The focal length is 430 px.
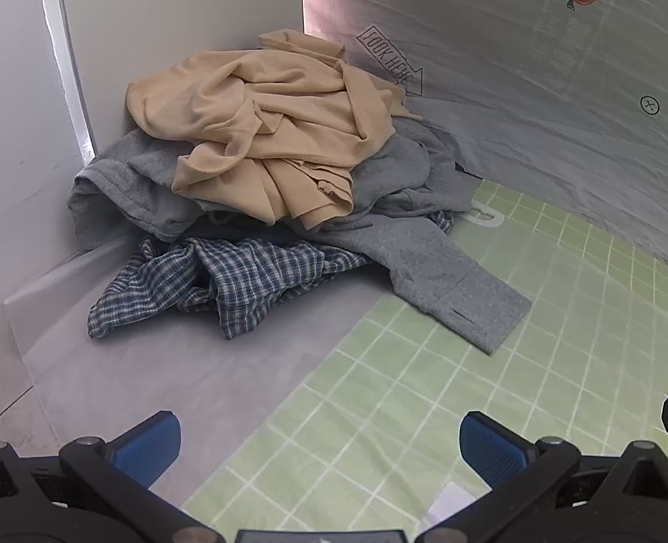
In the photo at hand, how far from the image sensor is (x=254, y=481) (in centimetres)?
27.1

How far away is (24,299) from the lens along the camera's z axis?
13.28 inches

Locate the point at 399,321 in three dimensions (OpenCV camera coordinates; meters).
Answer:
(0.061, 0.047, 0.394)

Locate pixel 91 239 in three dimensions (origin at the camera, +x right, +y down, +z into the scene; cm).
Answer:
(-28.1, -4.4, 43.8)

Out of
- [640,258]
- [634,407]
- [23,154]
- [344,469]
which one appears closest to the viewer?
[344,469]

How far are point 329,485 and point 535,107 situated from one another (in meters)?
0.580

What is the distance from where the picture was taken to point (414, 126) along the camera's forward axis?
58.5 centimetres

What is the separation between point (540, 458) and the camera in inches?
3.20

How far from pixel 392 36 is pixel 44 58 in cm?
50.2

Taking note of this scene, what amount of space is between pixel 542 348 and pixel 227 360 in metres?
0.294

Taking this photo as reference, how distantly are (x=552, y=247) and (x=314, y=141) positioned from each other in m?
0.325

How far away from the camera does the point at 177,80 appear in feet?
1.468

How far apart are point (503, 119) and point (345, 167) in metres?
0.327

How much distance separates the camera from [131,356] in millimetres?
352

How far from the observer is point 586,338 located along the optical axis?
1.251 ft

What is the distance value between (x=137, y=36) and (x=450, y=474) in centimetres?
54.1

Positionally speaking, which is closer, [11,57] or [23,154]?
[11,57]

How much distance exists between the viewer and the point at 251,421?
309 millimetres

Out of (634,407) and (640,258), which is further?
(640,258)

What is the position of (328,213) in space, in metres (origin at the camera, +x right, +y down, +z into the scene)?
(-0.006, -0.056, 0.406)

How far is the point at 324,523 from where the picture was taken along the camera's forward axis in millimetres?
248

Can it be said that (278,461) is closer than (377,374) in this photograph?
Yes

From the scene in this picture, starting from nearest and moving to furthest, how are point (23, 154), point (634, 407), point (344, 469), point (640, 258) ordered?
point (344, 469) → point (634, 407) → point (23, 154) → point (640, 258)
